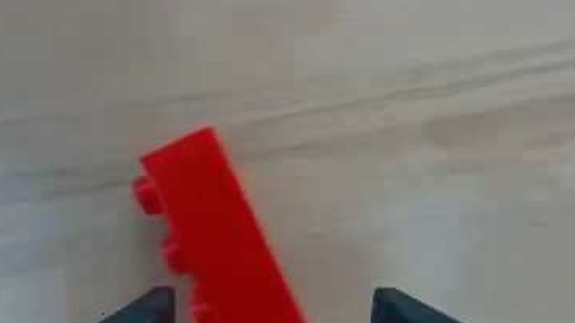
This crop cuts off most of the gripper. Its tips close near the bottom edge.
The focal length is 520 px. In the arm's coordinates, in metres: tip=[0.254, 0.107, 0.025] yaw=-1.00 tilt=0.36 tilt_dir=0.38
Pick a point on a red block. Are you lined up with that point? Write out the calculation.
Red block: at (230, 265)
Where the gripper would land: (271, 302)
Error right in the picture ≈ -0.010 m
Error up in the picture ≈ 0.010 m
Picture right, in the arm's axes = (cos(yaw), sin(yaw)) = (cos(-1.00), sin(-1.00)) = (0.540, -0.841)
Picture up, in the arm's axes = (-sin(yaw), cos(yaw)) = (0.841, 0.540)
Move = error right · picture right + error up · picture up = -0.010 · (0.540, -0.841) + 0.010 · (0.841, 0.540) = (0.003, 0.014) m
Target = tip + move = (0.254, 0.107) + (0.003, 0.014) = (0.257, 0.121) m
Distance to move = √(0.003² + 0.014²) = 0.014 m
Lined up (within 0.02 m)? 0.014 < 0.02, so yes
